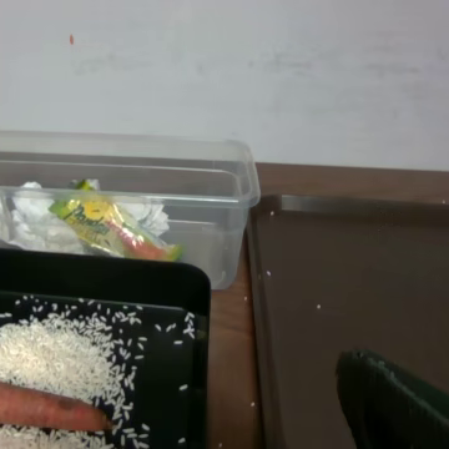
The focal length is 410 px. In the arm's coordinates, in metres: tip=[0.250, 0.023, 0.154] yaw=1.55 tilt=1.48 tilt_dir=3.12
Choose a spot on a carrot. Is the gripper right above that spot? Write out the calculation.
Carrot: at (25, 407)
Spot straight below the gripper: below the picture
Offset right in the picture ≈ -0.082 m
Offset up in the picture ≈ 0.088 m
Picture right, in the arm's axes = (cos(yaw), sin(yaw)) = (cos(1.55), sin(1.55)) = (0.021, 1.000)
Picture up, in the arm's axes = (-sin(yaw), cos(yaw)) = (-1.000, 0.021)
Move = offset right · picture right + offset up · picture up = -0.082 · (0.021, 1.000) + 0.088 · (-1.000, 0.021) = (-0.090, -0.080) m
Goal = tip + move = (0.250, 0.023) + (-0.090, -0.080) = (0.160, -0.057) m
Distance to move = √((-0.090)² + (-0.080)²) = 0.120 m
Lined up (within 0.02 m)? 0.120 ≥ 0.02, so no
